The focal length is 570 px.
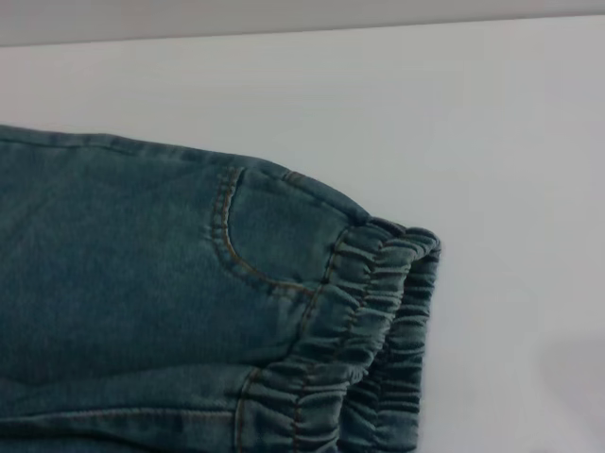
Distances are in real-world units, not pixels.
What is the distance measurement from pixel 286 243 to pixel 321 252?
0.02m

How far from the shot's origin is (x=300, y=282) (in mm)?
304

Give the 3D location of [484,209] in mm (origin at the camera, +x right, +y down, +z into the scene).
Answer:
(100, -11, 328)

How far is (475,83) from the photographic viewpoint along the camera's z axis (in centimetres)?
38.4

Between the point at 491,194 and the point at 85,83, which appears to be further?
the point at 85,83

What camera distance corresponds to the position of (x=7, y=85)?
1.488ft

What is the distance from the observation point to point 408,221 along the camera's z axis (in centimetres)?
33.1

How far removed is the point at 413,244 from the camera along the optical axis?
0.29m

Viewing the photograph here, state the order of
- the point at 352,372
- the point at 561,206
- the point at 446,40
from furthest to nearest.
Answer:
the point at 446,40 > the point at 561,206 > the point at 352,372

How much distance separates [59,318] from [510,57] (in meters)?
0.33

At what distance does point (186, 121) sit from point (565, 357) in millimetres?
279

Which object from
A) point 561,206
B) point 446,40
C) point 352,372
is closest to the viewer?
point 352,372

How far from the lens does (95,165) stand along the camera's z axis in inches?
14.98

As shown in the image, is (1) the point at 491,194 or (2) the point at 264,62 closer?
(1) the point at 491,194

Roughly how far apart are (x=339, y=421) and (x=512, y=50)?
0.28 m

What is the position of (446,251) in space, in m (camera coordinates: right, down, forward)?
(0.076, 0.013, 0.317)

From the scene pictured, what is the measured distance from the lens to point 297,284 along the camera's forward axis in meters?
0.30

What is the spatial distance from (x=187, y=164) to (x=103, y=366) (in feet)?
0.44

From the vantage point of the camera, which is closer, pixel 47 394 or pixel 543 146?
pixel 47 394

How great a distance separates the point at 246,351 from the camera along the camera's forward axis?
0.29m

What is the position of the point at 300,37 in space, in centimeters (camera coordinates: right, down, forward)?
(-0.6, -14.5, 43.6)

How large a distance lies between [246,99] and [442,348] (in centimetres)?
22.3

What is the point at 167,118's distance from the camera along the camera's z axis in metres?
0.41
